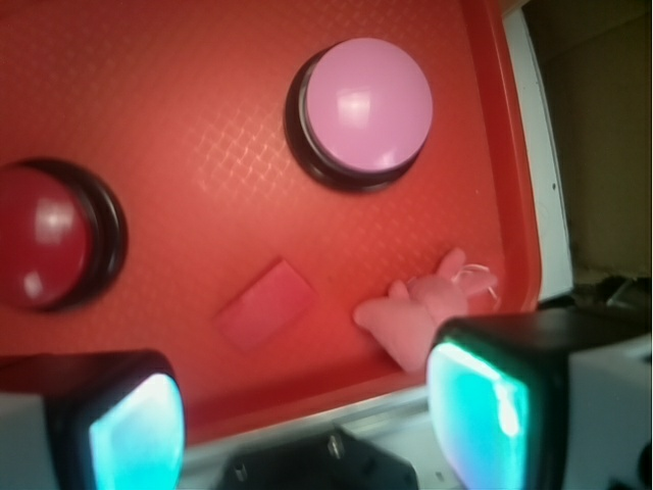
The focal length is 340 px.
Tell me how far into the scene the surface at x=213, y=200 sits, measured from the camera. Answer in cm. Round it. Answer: 20 cm
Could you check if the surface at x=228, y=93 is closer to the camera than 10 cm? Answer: no
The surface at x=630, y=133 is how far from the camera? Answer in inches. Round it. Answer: 8 in
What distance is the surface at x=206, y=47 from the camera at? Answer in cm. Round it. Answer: 19 cm
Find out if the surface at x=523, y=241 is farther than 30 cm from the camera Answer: no
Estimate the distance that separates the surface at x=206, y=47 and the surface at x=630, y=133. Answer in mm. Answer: 274 mm
